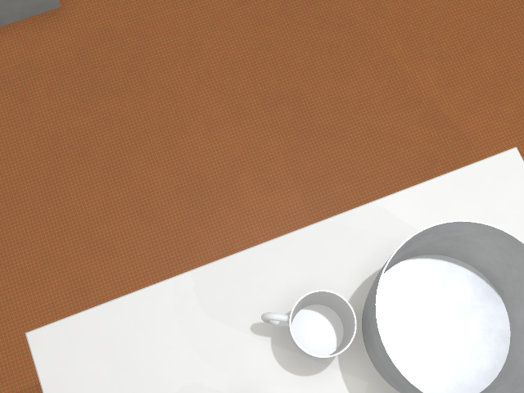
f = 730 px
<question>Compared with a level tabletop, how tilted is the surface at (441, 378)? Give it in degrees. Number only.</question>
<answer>0</answer>
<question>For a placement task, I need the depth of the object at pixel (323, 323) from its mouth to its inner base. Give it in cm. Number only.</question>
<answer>8.4</answer>
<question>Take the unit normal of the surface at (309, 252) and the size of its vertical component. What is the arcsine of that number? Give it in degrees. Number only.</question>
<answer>90</answer>
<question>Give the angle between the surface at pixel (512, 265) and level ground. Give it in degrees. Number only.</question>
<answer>88</answer>
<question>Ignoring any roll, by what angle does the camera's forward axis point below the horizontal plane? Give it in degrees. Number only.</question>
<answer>73</answer>
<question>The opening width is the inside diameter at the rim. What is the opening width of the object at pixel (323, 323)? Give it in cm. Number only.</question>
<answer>8.3</answer>
